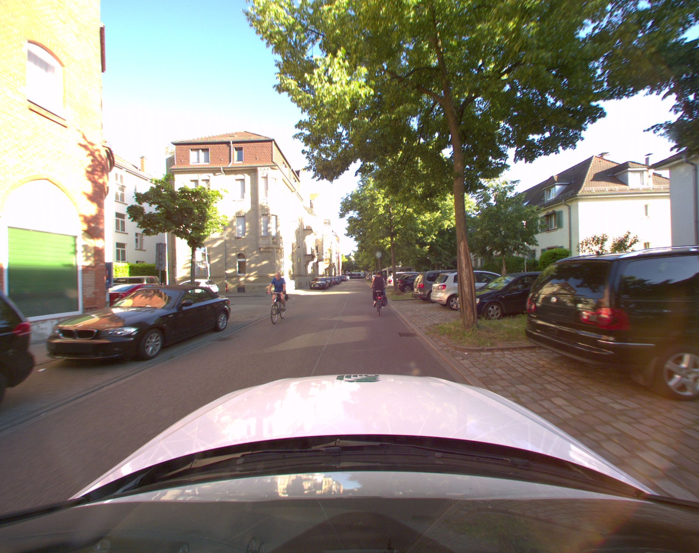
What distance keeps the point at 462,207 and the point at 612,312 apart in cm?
376

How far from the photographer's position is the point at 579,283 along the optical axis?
3479 mm

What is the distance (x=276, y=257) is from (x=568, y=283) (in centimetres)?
2411

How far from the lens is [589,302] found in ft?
10.9

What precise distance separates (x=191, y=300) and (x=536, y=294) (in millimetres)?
7217

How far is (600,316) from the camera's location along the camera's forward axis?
322 cm

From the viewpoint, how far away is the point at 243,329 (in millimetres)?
8182

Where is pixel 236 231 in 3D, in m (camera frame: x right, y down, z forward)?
(-11.22, -4.07, 25.01)

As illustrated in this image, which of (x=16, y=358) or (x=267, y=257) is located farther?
(x=267, y=257)

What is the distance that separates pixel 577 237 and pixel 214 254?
30178mm

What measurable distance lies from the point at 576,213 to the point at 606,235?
2.52 m

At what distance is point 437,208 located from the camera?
27.1 ft

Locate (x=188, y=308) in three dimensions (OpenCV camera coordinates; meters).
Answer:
(-3.99, 0.80, 6.31)

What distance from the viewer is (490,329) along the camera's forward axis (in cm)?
599

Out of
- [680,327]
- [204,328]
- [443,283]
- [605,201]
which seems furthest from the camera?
[605,201]

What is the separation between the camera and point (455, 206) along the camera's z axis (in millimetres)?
6287

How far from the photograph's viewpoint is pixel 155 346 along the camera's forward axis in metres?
5.43

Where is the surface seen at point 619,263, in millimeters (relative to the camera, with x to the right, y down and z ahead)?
(3322, -135, 3284)

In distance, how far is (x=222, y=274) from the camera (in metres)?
24.8

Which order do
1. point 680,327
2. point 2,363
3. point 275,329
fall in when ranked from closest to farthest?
point 680,327
point 2,363
point 275,329

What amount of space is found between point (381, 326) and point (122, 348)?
234 inches

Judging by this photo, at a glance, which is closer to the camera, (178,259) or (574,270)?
(574,270)

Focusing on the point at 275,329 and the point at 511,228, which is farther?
the point at 511,228
